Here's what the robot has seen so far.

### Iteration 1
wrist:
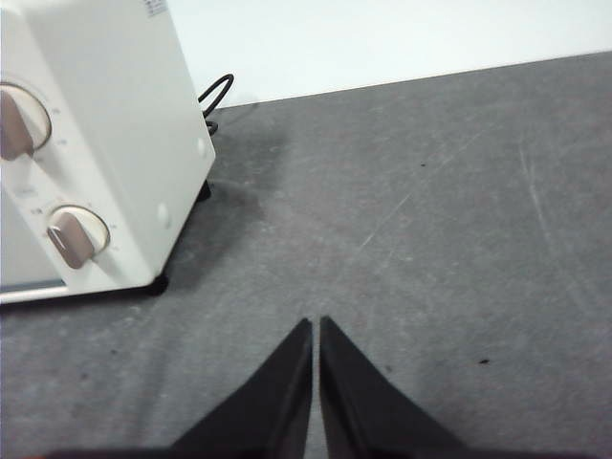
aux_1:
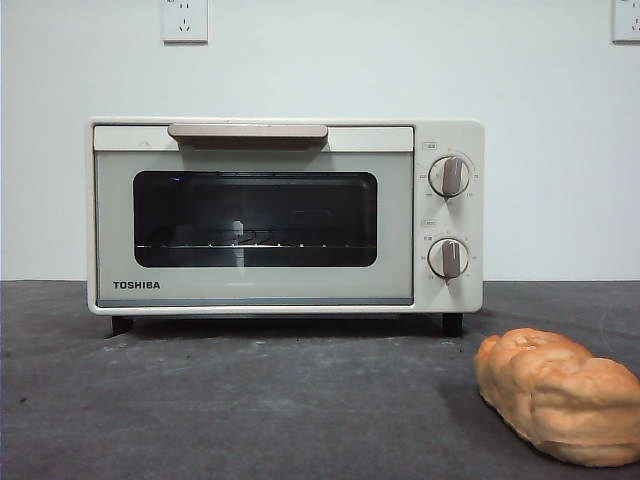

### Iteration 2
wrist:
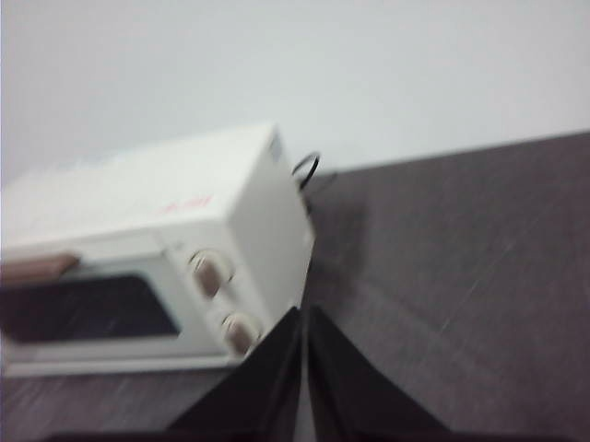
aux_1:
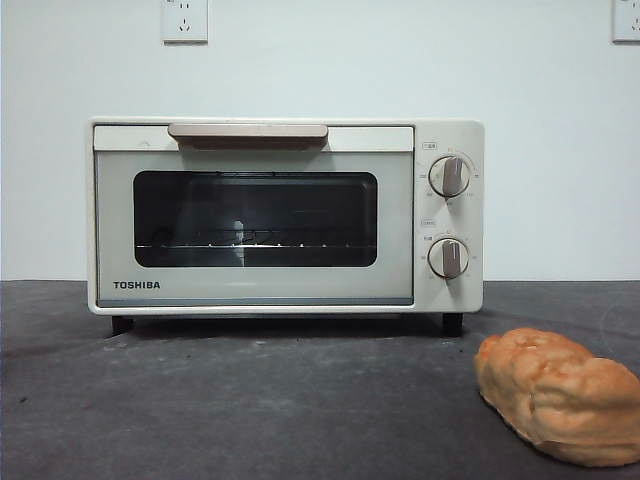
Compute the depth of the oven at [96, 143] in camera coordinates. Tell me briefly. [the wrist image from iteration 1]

24.7 cm, roughly.

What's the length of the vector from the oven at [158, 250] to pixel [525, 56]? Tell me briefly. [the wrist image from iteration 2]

Roughly 59.5 cm.

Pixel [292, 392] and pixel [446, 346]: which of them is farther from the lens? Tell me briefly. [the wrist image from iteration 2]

Pixel [446, 346].

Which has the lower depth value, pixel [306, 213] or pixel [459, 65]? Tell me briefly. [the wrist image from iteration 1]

Pixel [306, 213], by the look of it.

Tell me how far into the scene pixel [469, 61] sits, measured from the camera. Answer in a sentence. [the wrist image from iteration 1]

The camera is 63.5 cm from pixel [469, 61].

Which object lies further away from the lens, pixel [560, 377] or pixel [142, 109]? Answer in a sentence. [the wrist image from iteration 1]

I'd go with pixel [142, 109].

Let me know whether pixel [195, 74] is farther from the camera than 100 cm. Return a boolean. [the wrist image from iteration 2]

false

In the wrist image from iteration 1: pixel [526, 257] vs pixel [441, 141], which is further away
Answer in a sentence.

It's pixel [441, 141].

